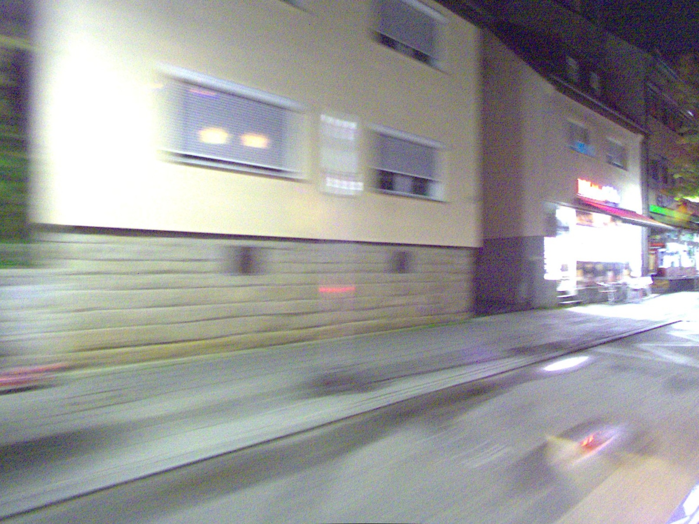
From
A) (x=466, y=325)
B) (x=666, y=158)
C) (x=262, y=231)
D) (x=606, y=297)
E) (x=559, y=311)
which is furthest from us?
(x=666, y=158)

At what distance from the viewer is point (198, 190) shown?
6.59 meters

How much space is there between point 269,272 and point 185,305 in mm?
1415

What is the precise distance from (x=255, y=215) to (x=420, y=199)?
3.90 meters

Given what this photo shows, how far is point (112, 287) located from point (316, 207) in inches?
135

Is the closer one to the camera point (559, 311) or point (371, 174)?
point (371, 174)

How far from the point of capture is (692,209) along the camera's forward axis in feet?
73.6

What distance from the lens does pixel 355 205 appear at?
8.39 meters

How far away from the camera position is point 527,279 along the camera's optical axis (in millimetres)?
13531

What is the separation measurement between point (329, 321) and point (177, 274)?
111 inches

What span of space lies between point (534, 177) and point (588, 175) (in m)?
2.89

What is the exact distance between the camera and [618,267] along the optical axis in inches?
647

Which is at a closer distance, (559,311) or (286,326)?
(286,326)

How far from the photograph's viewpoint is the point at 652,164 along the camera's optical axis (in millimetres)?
19607

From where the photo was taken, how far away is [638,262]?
17365 millimetres

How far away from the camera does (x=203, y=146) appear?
6.73 metres

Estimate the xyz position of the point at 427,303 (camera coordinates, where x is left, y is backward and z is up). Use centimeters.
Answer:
(-177, -966, -90)

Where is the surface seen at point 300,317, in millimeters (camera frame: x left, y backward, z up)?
(850, -7688, -930)

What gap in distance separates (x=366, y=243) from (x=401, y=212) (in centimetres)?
113

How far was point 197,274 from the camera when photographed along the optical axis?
6638mm

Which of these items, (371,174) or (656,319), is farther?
(656,319)

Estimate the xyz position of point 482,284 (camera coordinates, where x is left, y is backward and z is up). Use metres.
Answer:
(-4.62, -14.86, -0.74)

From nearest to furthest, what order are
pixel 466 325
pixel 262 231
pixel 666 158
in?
pixel 262 231 → pixel 466 325 → pixel 666 158
